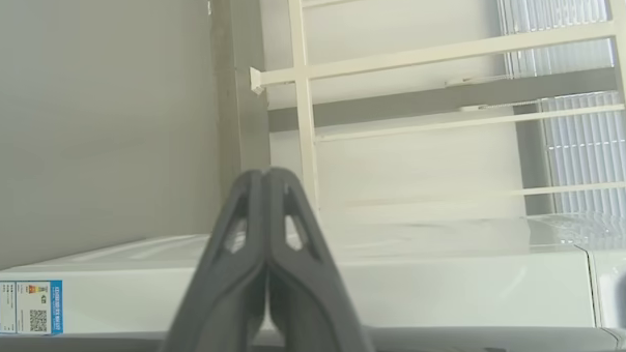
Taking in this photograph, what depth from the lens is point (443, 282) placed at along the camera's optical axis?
18.96 inches

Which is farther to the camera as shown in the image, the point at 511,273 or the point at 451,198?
the point at 451,198

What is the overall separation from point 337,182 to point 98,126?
24.26 inches

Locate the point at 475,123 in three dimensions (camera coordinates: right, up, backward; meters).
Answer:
(0.377, 0.122, -1.199)

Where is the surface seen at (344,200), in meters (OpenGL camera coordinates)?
(0.077, -0.058, -1.269)

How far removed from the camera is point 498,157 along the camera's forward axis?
3.953 feet

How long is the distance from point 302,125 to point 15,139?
68.0 centimetres

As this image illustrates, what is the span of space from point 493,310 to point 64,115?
2.094 feet

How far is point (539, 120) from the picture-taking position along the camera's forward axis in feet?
3.86

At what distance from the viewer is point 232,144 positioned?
121.2 cm

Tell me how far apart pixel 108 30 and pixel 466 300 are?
2.374ft

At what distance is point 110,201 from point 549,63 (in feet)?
3.19

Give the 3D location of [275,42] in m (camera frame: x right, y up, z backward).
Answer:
(-0.092, 0.327, -1.223)

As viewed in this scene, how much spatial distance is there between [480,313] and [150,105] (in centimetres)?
73.1

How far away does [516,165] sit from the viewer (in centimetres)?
120.1

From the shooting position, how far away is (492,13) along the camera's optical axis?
1146mm

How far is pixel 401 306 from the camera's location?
0.49 metres

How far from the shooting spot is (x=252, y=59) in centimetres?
119.3

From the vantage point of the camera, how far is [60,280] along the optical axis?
59.3cm
